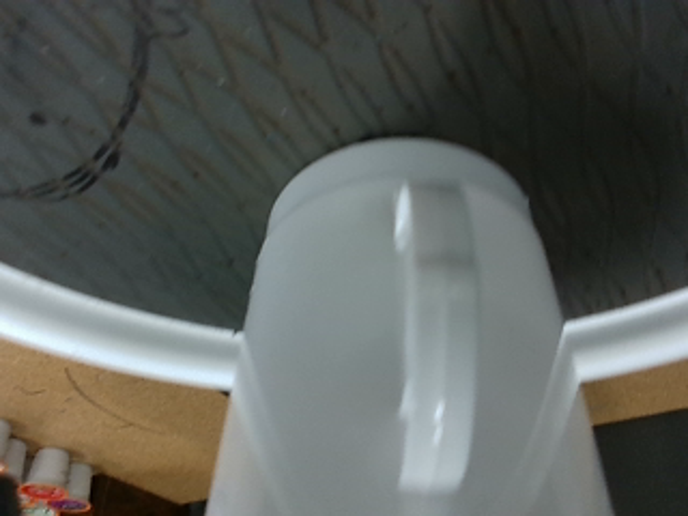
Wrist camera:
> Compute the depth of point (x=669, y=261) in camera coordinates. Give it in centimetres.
16.6 centimeters
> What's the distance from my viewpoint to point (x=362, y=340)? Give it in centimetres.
10.5 centimeters
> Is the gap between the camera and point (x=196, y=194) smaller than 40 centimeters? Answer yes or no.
yes
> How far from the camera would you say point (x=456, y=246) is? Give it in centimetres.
7.7 centimeters
